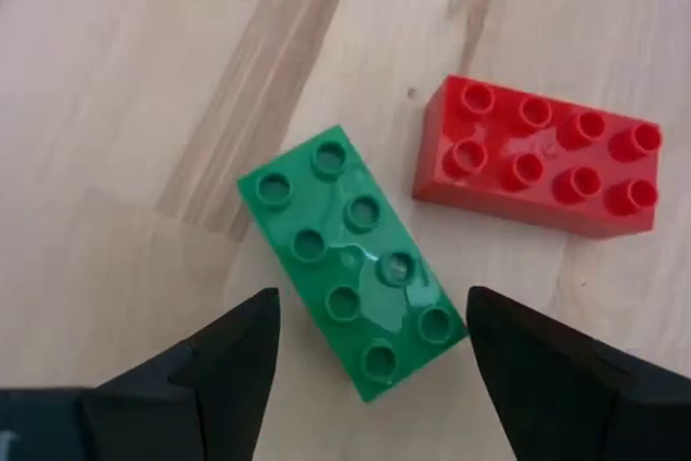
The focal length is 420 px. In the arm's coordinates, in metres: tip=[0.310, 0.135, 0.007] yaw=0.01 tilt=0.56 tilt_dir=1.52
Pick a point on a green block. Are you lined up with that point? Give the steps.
Green block: at (356, 261)
Spot straight below the gripper: (373, 303)
Error right in the picture ~ -0.005 m
Error up in the picture ~ 0.011 m
Picture right, in the arm's axes = (cos(yaw), sin(yaw)) = (cos(0.01), sin(0.01)) = (1.000, 0.010)
Picture up, in the arm's axes = (-sin(yaw), cos(yaw)) = (-0.010, 1.000)
Move = error right * picture right + error up * picture up = -0.005 * (1.000, 0.010) + 0.011 * (-0.010, 1.000) = (-0.005, 0.011) m
New position = tip + move = (0.310, 0.135) + (-0.005, 0.011) = (0.305, 0.146) m
Length of the move = sqrt((-0.005)**2 + 0.011**2) = 0.012 m
Lined up (within 0.02 m)? 0.012 < 0.02, so yes
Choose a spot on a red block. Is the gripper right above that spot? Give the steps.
Red block: at (538, 154)
Spot straight below the gripper: (373, 303)
Error right in the picture ~ 0.043 m
Error up in the picture ~ 0.040 m
Picture right, in the arm's axes = (cos(yaw), sin(yaw)) = (cos(0.01), sin(0.01)) = (1.000, 0.010)
Picture up, in the arm's axes = (-sin(yaw), cos(yaw)) = (-0.010, 1.000)
Move = error right * picture right + error up * picture up = 0.043 * (1.000, 0.010) + 0.040 * (-0.010, 1.000) = (0.043, 0.040) m
New position = tip + move = (0.310, 0.135) + (0.043, 0.040) = (0.353, 0.175) m
Length of the move = sqrt(0.043**2 + 0.040**2) = 0.059 m
Lined up (within 0.02 m)? 0.059 >= 0.02, so no
